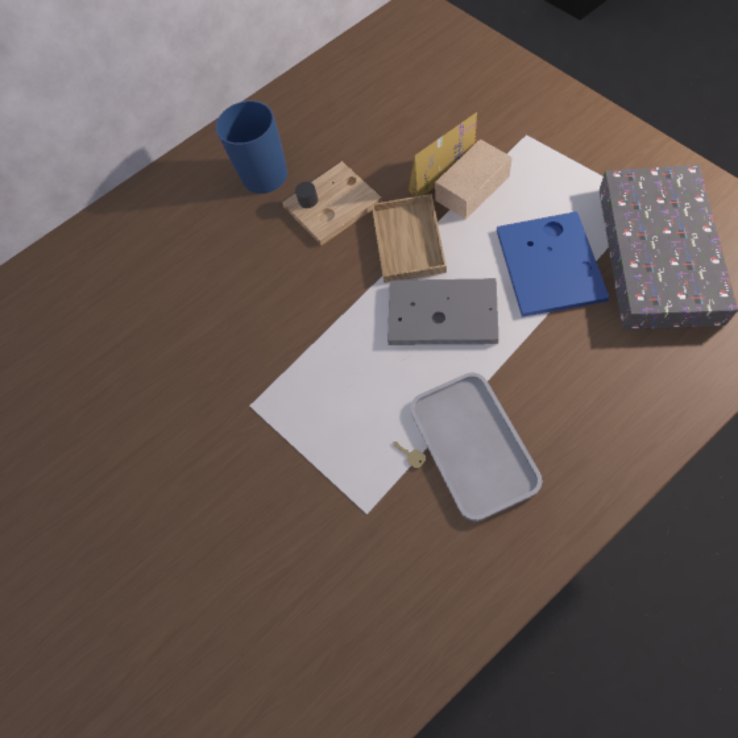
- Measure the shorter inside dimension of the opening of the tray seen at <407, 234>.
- Around 9.1 centimeters.
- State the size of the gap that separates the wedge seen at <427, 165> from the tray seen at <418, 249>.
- Around 1.0 centimeters.
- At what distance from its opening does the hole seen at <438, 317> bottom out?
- Around 1.0 centimeters.
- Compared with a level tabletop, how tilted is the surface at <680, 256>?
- Around 0 degrees.
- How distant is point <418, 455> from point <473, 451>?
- Around 7.3 centimeters.
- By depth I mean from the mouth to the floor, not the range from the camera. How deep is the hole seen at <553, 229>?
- Around 0.9 centimeters.
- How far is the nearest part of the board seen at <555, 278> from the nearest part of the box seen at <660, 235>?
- Around 1.4 centimeters.
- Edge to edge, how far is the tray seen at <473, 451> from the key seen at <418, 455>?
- Around 0.8 centimeters.
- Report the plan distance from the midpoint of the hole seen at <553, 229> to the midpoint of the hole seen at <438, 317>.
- Around 23.3 centimeters.
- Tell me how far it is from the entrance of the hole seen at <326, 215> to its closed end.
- Around 0.8 centimeters.
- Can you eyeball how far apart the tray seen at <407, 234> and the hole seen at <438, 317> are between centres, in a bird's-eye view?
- Around 15.6 centimeters.
